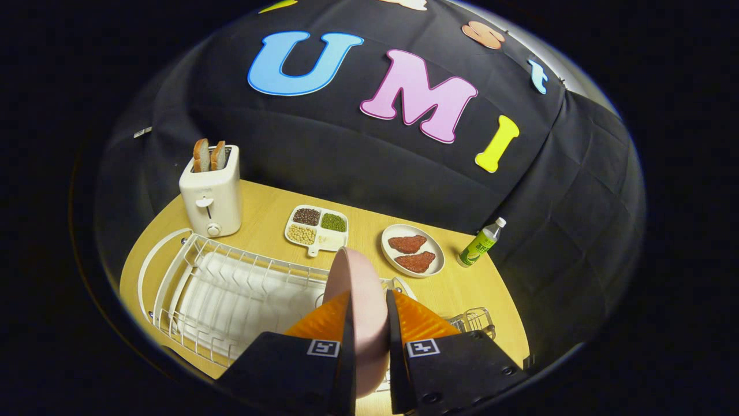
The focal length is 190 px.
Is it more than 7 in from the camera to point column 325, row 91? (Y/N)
Y.
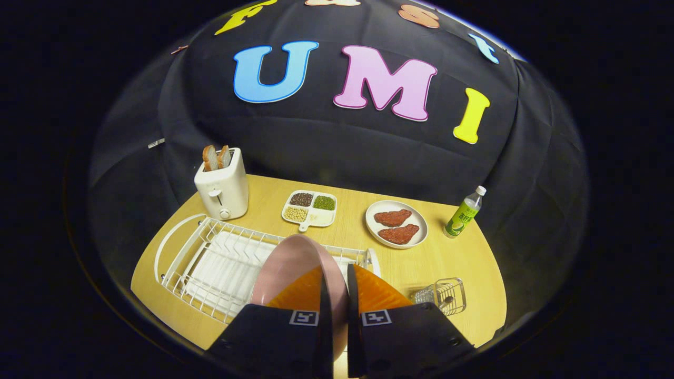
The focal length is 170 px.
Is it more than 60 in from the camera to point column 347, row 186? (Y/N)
N.
